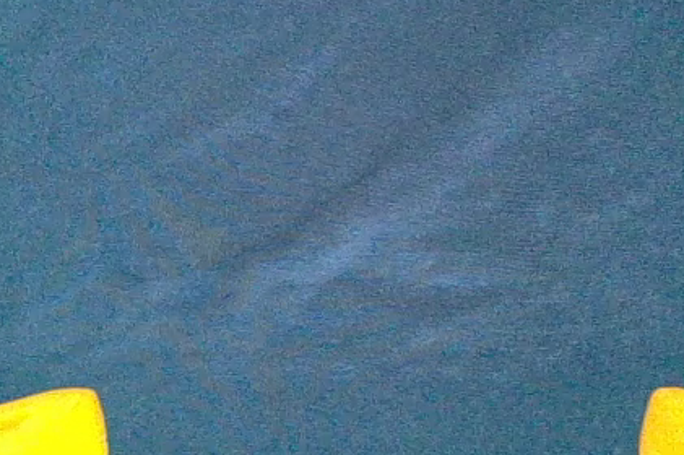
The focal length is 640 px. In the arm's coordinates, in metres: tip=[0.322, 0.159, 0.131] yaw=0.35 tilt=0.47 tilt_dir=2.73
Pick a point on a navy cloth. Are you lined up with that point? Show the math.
Navy cloth: at (431, 132)
Going straight down, the gripper lands at: (496, 245)
Offset right in the image: about -0.020 m
Offset up in the image: about 0.035 m
Image right, in the arm's axes = (cos(yaw), sin(yaw)) = (cos(0.35), sin(0.35)) = (0.939, 0.343)
Image up, in the arm's axes = (-sin(yaw), cos(yaw)) = (-0.343, 0.939)
Move = offset right * image right + offset up * image up = -0.020 * (0.939, 0.343) + 0.035 * (-0.343, 0.939) = (-0.031, 0.026) m
Goal = tip + move = (0.322, 0.159) + (-0.031, 0.026) = (0.291, 0.185) m
Length of the move = sqrt((-0.031)^2 + 0.026^2) = 0.040 m
Lined up (within 0.02 m)? 0.040 >= 0.02, so no
